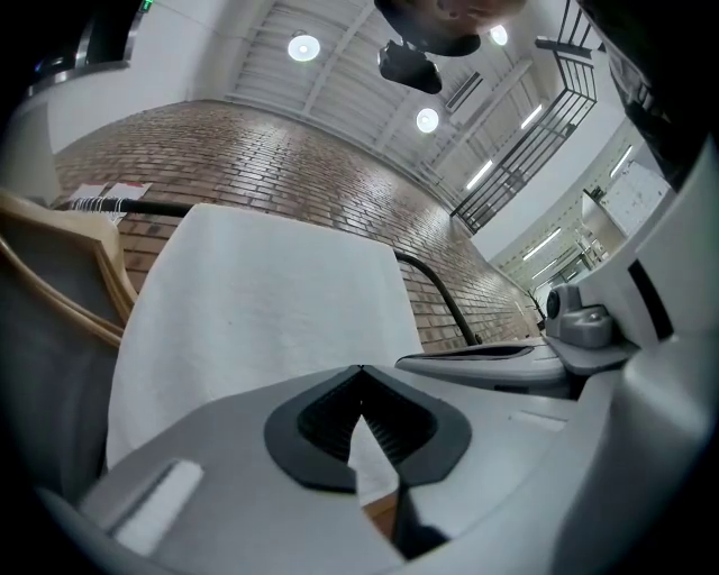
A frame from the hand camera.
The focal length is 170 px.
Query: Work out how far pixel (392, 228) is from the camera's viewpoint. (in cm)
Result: 109.2 cm
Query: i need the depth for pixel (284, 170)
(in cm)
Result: 84.0 cm
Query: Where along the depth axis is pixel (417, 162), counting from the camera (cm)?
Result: 348.7 cm
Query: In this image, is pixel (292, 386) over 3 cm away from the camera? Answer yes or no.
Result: yes
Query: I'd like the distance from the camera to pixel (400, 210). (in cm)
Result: 145.2 cm
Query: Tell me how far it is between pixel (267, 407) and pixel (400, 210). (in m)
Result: 1.631 m
